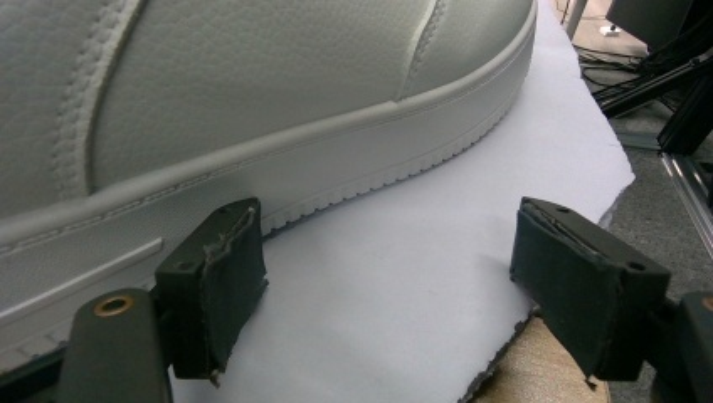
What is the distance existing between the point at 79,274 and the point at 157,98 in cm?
4.5

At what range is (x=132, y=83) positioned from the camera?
0.221 ft

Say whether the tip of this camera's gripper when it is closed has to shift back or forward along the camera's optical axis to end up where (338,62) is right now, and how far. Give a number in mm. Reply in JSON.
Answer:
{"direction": "back", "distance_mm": 18}

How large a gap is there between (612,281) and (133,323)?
0.260 feet

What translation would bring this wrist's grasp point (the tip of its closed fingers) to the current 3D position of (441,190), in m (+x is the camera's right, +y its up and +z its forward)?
(0.022, 0.010, 0.018)

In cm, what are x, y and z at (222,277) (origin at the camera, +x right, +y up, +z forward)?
(-2.4, -1.4, 6.7)

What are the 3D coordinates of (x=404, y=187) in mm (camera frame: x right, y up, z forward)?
(17, 5, 132)

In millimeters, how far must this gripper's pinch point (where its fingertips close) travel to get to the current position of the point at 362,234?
9

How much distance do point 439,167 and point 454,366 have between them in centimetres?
7.4

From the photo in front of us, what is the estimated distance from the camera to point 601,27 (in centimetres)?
155.6

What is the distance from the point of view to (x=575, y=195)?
12.8 centimetres

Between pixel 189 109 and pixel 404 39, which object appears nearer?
pixel 189 109

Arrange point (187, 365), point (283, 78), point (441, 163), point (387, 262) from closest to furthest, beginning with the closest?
1. point (187, 365)
2. point (283, 78)
3. point (387, 262)
4. point (441, 163)

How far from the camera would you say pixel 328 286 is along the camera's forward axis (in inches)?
4.12

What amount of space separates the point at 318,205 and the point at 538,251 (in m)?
0.065

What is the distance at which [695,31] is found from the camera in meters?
1.038

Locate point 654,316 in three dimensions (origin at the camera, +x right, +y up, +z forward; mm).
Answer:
(51, -20, 62)

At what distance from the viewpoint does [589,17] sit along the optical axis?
1.621 meters

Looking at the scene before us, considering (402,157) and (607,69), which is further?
(607,69)

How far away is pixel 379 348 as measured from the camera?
0.092 metres

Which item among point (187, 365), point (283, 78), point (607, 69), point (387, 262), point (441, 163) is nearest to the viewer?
point (187, 365)

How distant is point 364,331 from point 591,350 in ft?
0.166

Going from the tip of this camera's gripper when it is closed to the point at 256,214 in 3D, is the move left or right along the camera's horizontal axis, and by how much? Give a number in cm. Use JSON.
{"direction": "left", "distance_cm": 3.2}

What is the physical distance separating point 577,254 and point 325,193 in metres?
0.071

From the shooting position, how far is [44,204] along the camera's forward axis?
7.1 centimetres

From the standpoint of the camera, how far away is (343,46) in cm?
9.3
